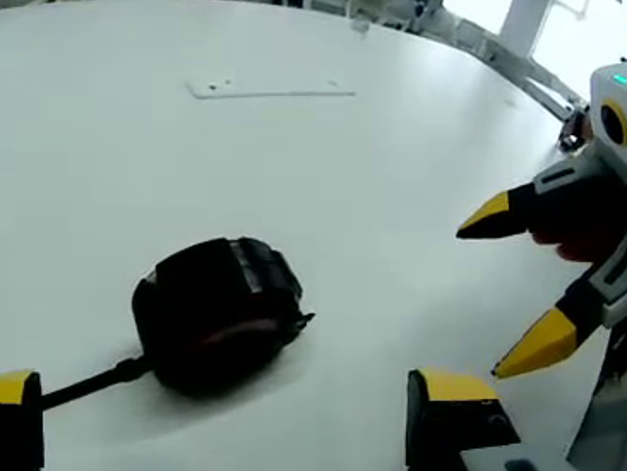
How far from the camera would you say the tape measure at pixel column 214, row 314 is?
14.8 cm

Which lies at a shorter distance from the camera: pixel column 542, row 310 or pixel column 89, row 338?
pixel column 89, row 338

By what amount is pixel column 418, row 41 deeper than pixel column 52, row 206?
109.6 cm

